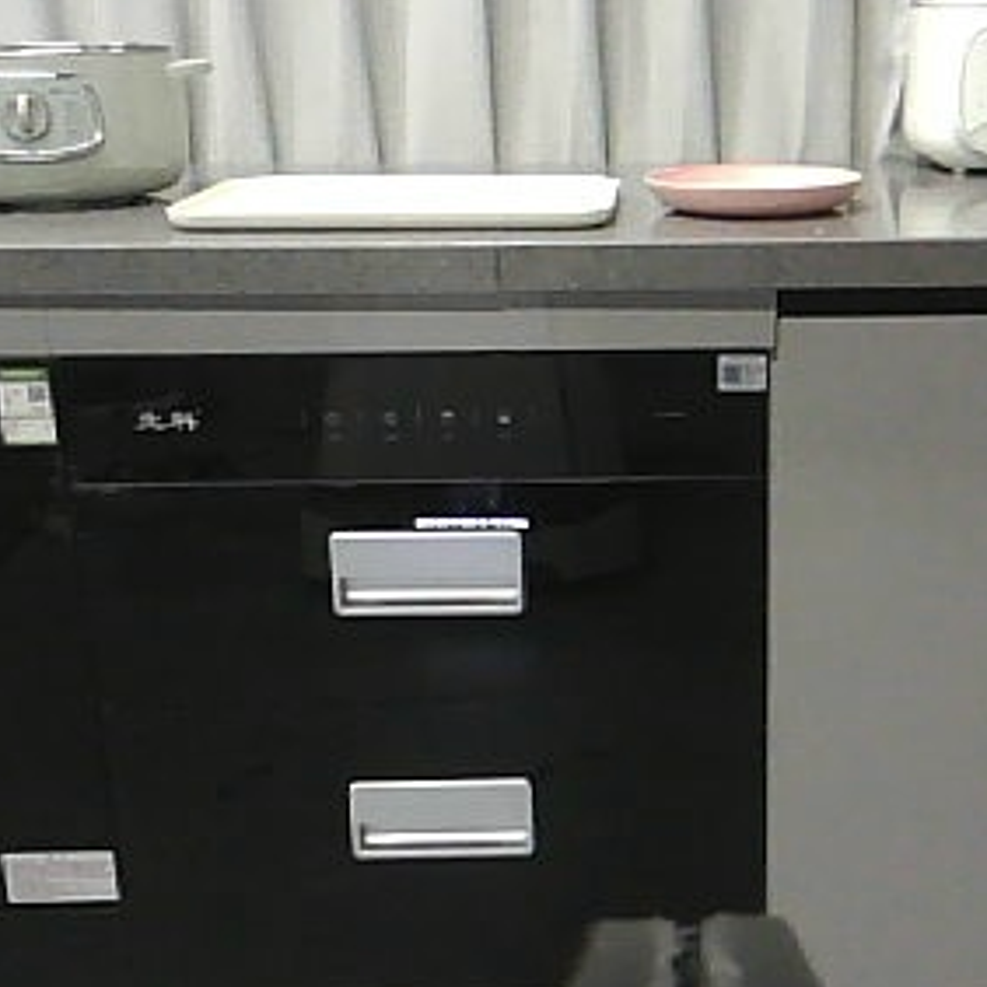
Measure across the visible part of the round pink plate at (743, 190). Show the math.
Actual size: about 17.7 cm
Edges: (652, 190), (855, 190)
Apparent size = 855 - 652 = 203 px
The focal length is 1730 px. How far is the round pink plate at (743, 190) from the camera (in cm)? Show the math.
Distance = focal length * actual size / apparent size = 1730 * 17.7 / 203 = 150.8 cm
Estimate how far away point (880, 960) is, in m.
1.64
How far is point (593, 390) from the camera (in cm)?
143.4
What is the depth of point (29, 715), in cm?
151.9
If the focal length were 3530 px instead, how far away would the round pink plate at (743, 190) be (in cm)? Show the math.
Distance = focal length * actual size / apparent size = 3530 * 17.7 / 203 = 307.8 cm
